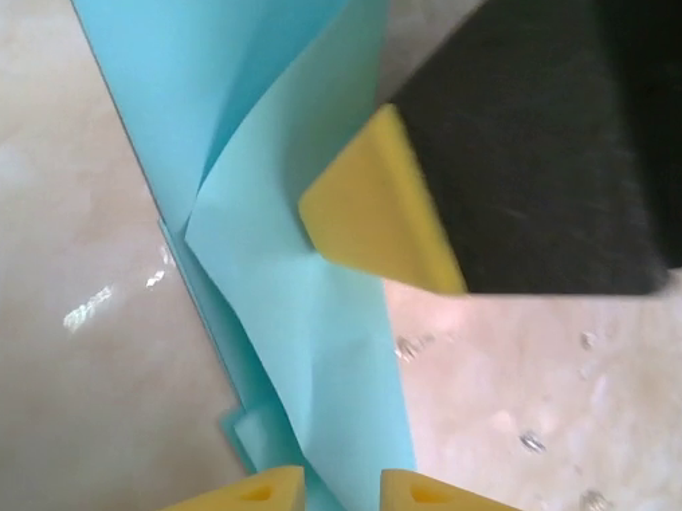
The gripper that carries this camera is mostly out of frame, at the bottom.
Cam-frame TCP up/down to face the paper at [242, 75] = up
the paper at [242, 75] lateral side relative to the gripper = left
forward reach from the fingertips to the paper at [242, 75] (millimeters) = 58
